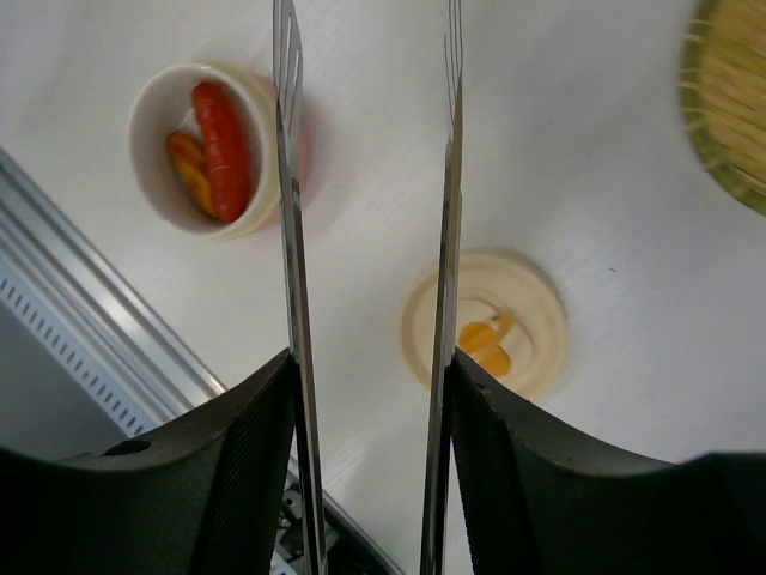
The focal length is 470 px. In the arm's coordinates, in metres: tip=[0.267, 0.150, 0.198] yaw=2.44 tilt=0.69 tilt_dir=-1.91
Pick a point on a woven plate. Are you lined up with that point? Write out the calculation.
Woven plate: pixel (724, 53)
Spot straight below the gripper: (448, 263)
Offset right in the image ≈ 0.139 m
Offset up in the image ≈ 0.121 m
Image right, in the arm's axes = (cos(yaw), sin(yaw)) = (cos(2.44), sin(2.44)) = (-0.764, 0.645)
Image up, in the arm's axes = (-sin(yaw), cos(yaw)) = (-0.645, -0.764)
Move = offset right · image right + offset up · image up = 0.139 · (-0.764, 0.645) + 0.121 · (-0.645, -0.764) = (-0.184, -0.003) m
Target = tip + move = (0.267, 0.150) + (-0.184, -0.003) = (0.083, 0.147) m
Length of the move = √((-0.184)² + (-0.003)²) = 0.184 m
Lined up (within 0.02 m)? 0.184 ≥ 0.02, so no
